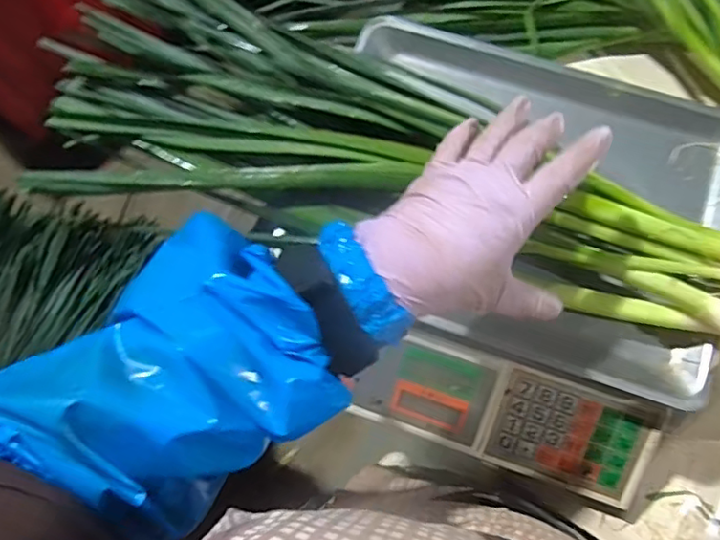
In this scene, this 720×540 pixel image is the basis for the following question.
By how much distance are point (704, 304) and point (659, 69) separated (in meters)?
0.32

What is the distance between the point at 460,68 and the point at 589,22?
174 millimetres

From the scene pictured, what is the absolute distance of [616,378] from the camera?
0.43m

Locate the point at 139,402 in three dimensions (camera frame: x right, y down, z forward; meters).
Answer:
(-0.096, 0.059, 0.276)

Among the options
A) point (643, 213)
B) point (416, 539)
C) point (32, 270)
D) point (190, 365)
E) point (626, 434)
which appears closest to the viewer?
point (416, 539)

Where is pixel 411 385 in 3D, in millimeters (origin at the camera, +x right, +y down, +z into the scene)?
(44, 93, 482)

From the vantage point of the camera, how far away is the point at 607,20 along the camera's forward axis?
57.5cm

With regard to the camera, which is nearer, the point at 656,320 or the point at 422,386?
the point at 656,320

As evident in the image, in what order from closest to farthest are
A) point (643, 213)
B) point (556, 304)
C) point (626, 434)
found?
1. point (556, 304)
2. point (643, 213)
3. point (626, 434)

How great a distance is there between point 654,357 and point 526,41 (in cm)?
32.2

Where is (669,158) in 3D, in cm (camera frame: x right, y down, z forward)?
(25.7, -9.2, 46.9)

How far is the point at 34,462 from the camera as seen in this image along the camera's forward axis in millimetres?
270

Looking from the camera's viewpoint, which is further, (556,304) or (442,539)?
(556,304)

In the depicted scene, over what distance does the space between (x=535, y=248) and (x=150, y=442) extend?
0.27m

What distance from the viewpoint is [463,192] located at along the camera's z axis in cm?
32.0

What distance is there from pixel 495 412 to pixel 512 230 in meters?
0.21

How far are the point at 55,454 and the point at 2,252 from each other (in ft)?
2.97

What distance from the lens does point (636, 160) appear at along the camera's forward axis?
0.48m

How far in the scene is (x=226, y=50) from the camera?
50.4cm

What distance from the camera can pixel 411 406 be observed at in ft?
1.61

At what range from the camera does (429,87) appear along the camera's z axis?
1.647 feet

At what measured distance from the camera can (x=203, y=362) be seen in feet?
0.92

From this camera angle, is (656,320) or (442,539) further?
(656,320)
